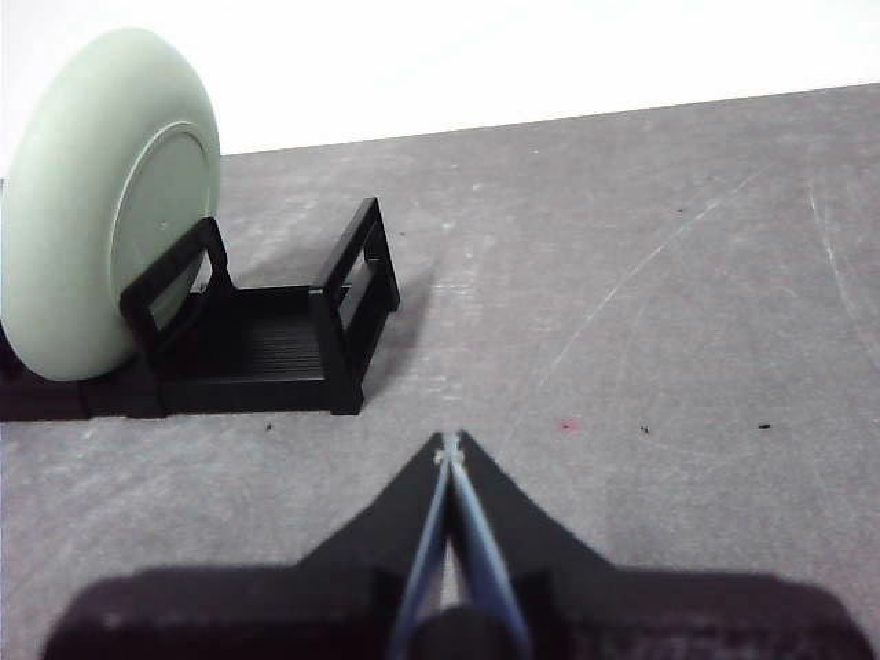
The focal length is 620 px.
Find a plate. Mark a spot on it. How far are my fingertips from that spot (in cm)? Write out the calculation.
Where the fingertips would meet: at (450, 447), depth ~ 13.4 cm
Plate: at (114, 171), depth ~ 28.9 cm
Ahead = object depth - fingertip depth = 28.9 - 13.4 = 15.5 cm
Right of the fingertips ~ -15.6 cm
Down from the fingertips ~ -9.9 cm
Straight-line distance = sqrt(ahead**2 + right**2 + down**2) = sqrt(15.5**2 + (-15.6)**2 + (-9.9)**2) = 24.1 cm
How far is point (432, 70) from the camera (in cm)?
74.0
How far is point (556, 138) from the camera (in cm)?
68.4
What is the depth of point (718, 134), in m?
0.619
